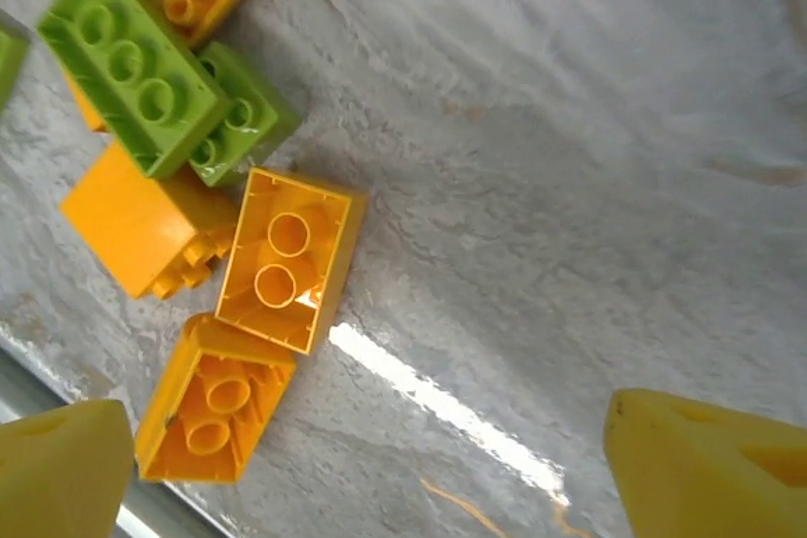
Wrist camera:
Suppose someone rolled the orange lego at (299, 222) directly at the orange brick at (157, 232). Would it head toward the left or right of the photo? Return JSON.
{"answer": "left"}
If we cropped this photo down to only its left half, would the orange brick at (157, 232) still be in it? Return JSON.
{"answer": "yes"}
